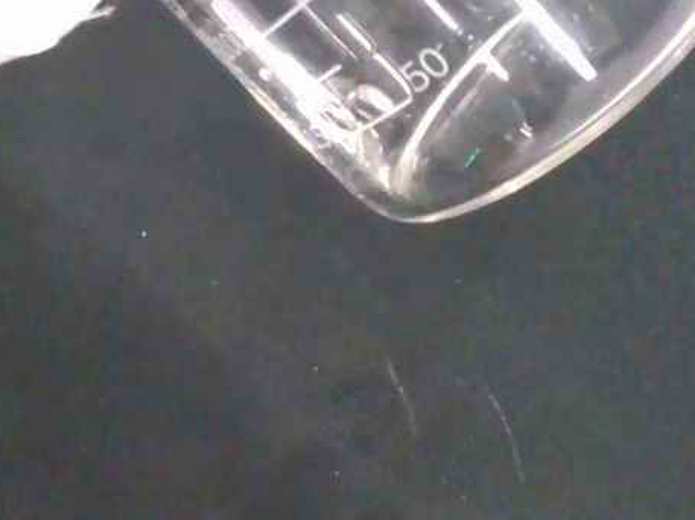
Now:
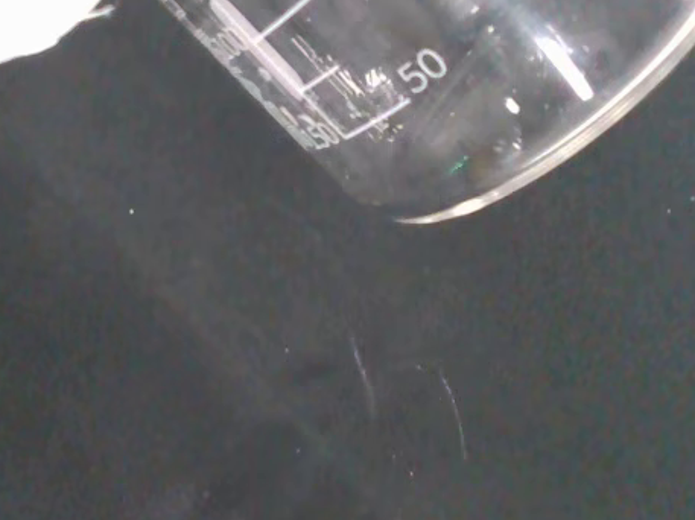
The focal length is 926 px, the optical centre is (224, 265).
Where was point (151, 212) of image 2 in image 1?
[164, 232]
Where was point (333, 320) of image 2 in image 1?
[364, 335]
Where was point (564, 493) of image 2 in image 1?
[637, 514]
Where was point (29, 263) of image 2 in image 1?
[42, 288]
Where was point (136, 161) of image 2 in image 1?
[146, 183]
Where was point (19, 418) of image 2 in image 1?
[38, 446]
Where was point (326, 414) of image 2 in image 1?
[363, 434]
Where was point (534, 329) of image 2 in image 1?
[585, 338]
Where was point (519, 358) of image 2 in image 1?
[571, 369]
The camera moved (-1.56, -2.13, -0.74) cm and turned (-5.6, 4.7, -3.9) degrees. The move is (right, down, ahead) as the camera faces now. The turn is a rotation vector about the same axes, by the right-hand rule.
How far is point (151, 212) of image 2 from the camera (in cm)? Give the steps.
Match in image 1: (164, 232)
Lens distortion: small
Corrected for the turn = (164, 232) rotated by (5.6, -4.7, 3.9) degrees = (92, 133)
Disparity in y = 133 - 212 = -79 px
Pixels from centre = 133 - 265 = -132 px
Depth = (focal length * move down - pixels from centre * move ahead) / disparity = (926 * (-2.13) - (-132) * (-0.74)) / (-79) = (-1972.38 - 97.68) / (-79) = -2070.06 / (-79) = 26.2 cm
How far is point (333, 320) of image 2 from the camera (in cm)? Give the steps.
Match in image 1: (364, 335)
Lens distortion: small
Corrected for the turn = (364, 335) rotated by (5.6, -4.7, 3.9) degrees = (285, 251)
Disparity in y = 251 - 320 = -69 px
Pixels from centre = 251 - 265 = -14 px
Depth = (focal length * move down - pixels from centre * move ahead) / disparity = (926 * (-2.13) - (-14) * (-0.74)) / (-69) = (-1972.38 - 10.36) / (-69) = -1982.74 / (-69) = 28.7 cm
